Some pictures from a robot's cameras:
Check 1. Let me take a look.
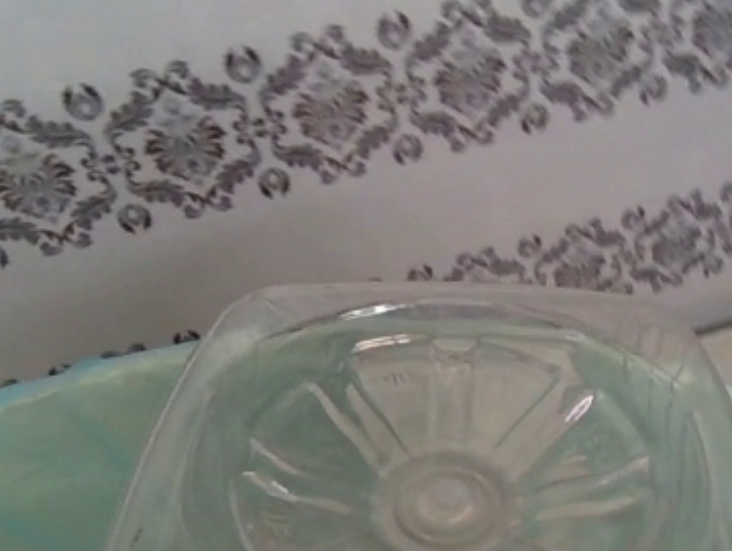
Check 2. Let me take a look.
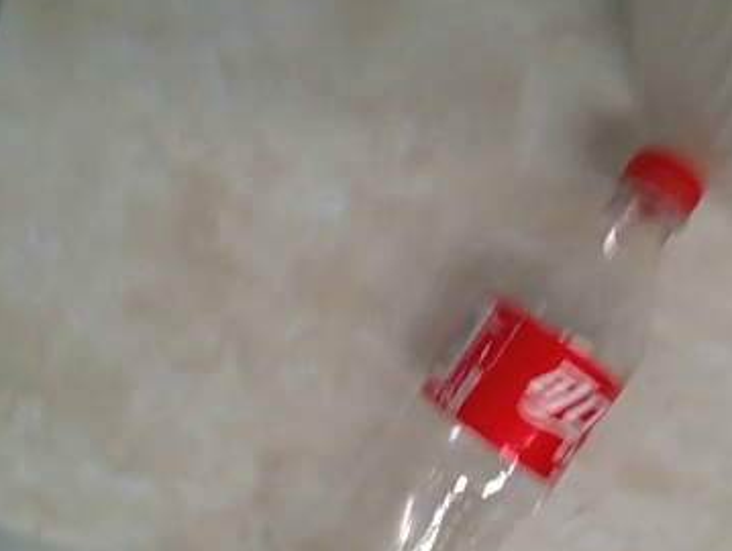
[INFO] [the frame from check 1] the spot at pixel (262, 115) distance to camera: 0.330 m
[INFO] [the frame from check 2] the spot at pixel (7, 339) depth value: 0.367 m
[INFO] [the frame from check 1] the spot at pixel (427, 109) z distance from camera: 0.346 m
